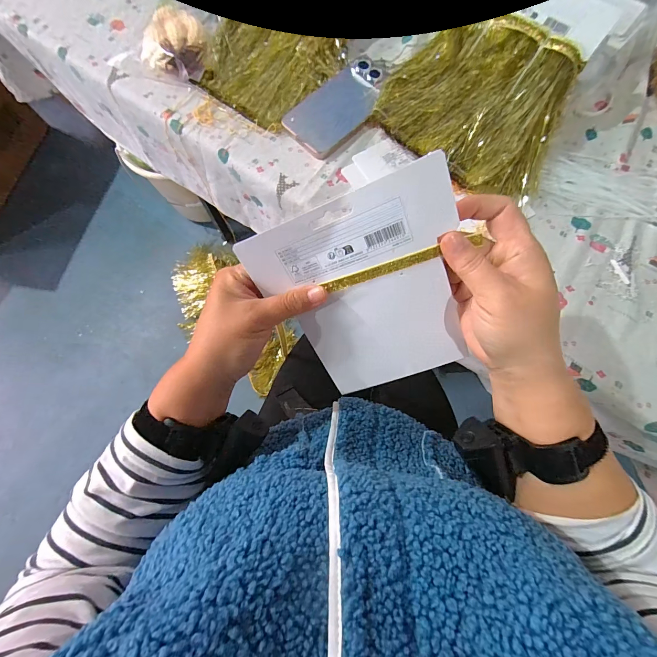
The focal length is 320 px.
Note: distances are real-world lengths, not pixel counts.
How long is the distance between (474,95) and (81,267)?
4.427ft

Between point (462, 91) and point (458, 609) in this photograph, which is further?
point (462, 91)

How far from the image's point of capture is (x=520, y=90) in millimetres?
356

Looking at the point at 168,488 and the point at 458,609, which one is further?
the point at 168,488

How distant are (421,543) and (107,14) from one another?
71.9cm

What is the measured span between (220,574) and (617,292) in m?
0.45

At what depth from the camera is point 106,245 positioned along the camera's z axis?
1.17 metres

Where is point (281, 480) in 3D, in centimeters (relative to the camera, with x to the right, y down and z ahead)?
(-3.2, 10.4, 21.6)

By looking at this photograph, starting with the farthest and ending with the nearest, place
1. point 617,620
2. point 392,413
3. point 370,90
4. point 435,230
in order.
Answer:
point 370,90 > point 392,413 > point 435,230 > point 617,620

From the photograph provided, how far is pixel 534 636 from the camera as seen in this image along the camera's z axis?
15.0 centimetres

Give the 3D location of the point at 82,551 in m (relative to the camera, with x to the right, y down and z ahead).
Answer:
(-0.187, 0.169, 0.241)

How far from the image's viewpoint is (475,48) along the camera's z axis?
0.38 m

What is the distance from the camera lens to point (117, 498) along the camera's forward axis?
0.831ft

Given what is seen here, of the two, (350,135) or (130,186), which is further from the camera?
(130,186)

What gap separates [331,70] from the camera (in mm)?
418

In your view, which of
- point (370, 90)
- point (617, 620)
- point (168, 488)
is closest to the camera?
point (617, 620)

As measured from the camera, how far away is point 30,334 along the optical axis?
113.2cm

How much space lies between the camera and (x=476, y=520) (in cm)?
19.8

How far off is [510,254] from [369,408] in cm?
19.0

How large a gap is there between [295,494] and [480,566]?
113 millimetres

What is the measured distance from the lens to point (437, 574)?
0.563 ft

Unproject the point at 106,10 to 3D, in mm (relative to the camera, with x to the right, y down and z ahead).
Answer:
(-312, -448, 447)

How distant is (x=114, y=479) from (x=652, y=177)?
2.190 feet
